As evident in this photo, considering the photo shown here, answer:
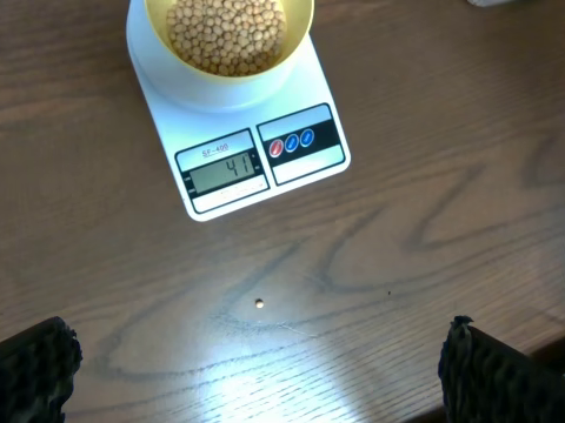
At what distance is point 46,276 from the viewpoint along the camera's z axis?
313 mm

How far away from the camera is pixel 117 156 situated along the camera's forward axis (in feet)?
1.074

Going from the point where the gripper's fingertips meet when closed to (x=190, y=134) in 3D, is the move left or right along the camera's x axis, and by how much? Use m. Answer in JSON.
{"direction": "left", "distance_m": 0.072}

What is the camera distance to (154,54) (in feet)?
0.907

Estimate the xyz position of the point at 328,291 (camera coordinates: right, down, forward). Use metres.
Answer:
(0.042, 0.074, 0.355)

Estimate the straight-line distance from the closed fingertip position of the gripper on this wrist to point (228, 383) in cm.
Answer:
27.2

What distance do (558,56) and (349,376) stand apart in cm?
38.9

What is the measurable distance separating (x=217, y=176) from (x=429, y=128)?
0.695 feet

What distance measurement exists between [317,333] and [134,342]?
6.37 inches

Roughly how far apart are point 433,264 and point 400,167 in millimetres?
99

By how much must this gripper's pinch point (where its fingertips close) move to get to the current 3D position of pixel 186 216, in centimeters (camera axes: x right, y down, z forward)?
(-8.0, -2.9, 24.1)

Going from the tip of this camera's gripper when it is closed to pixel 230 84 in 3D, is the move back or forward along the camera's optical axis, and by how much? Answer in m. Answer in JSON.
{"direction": "forward", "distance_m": 0.174}

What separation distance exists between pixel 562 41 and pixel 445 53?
5.20 inches

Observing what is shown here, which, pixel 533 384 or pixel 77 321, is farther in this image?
pixel 77 321

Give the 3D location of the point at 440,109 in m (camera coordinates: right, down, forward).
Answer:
(0.155, -0.100, 0.382)

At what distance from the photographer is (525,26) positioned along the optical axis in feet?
1.320

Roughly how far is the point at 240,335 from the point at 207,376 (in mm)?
46

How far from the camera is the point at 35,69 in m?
0.318

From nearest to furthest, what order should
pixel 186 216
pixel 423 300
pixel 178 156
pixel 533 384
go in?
pixel 533 384 → pixel 178 156 → pixel 186 216 → pixel 423 300

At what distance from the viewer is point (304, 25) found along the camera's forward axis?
281 millimetres

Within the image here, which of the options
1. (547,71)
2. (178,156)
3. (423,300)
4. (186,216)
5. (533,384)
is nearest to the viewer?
(533,384)

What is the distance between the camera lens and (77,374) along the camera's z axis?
1.031 ft

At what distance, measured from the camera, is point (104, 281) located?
32.1 cm

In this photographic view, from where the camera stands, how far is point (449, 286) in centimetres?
37.5

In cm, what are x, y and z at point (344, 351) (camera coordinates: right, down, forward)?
(5.6, 13.0, 35.5)

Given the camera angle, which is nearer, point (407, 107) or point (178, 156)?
point (178, 156)
